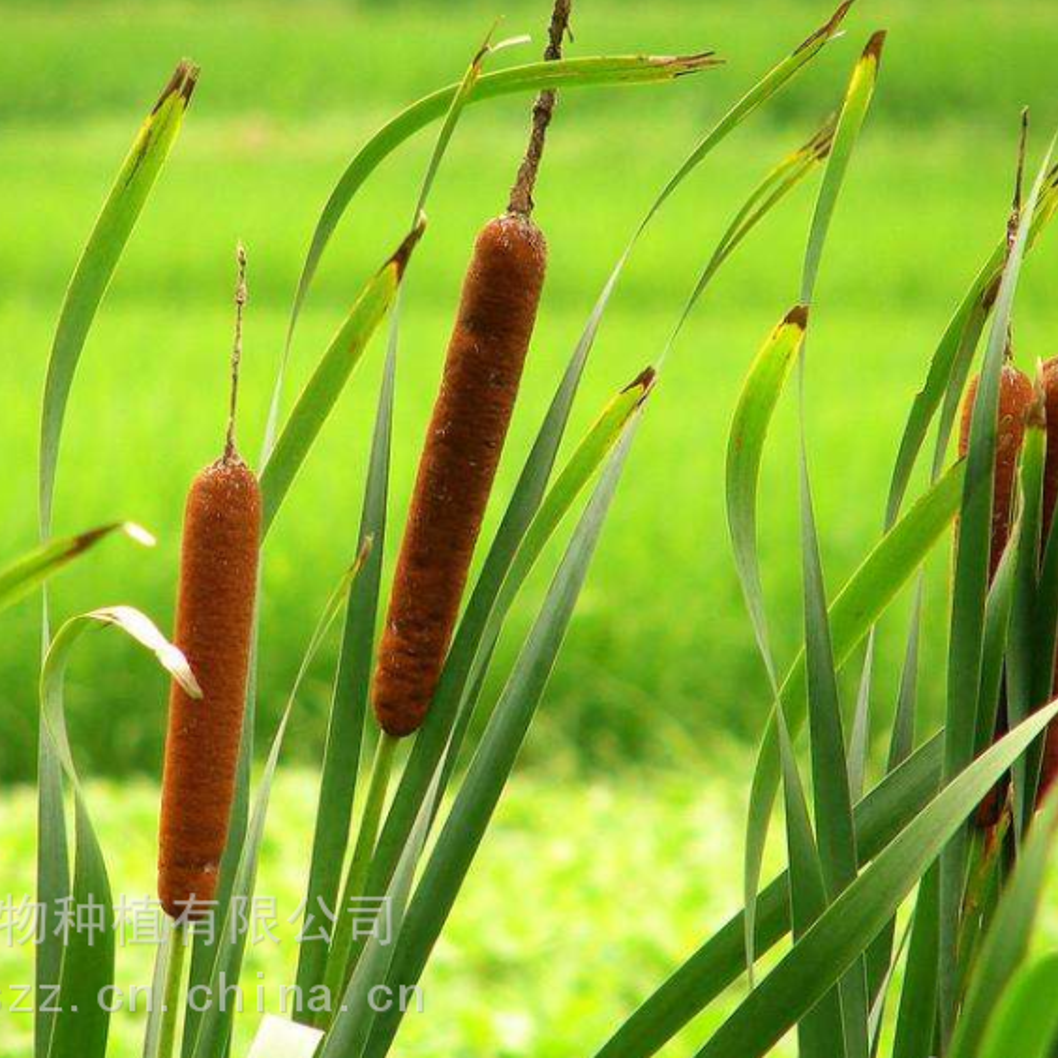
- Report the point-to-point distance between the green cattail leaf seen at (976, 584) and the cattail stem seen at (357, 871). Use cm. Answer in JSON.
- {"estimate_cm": 22.1}
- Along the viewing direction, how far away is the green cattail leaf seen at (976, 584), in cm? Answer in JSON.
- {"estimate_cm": 72.6}
